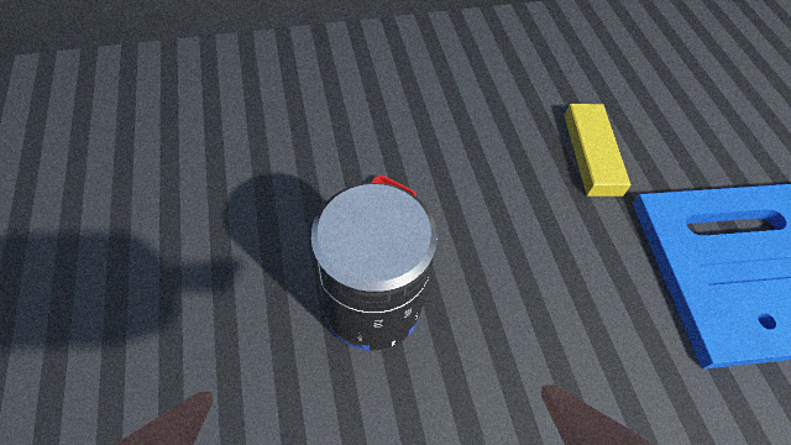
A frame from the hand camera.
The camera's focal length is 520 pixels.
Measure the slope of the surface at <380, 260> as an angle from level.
About 0 deg

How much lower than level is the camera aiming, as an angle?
About 58 deg

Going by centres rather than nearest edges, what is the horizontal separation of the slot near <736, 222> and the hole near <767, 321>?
About 8.8 centimeters

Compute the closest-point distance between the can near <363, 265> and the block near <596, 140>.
About 17.7 centimeters

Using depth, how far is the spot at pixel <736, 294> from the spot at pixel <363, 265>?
About 30.1 centimeters

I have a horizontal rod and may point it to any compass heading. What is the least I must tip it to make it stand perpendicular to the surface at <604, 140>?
About 90 deg

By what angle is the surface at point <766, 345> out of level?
About 0 deg

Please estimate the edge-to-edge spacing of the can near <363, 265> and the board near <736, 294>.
About 19.9 centimeters

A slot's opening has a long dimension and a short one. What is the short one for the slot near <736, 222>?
About 2.0 centimeters

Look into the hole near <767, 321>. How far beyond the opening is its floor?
About 1.0 centimeters

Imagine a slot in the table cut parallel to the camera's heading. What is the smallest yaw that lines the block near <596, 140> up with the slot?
About 7 deg

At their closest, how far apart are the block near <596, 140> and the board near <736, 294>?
About 1.0 centimeters

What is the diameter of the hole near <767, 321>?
About 1.3 centimeters

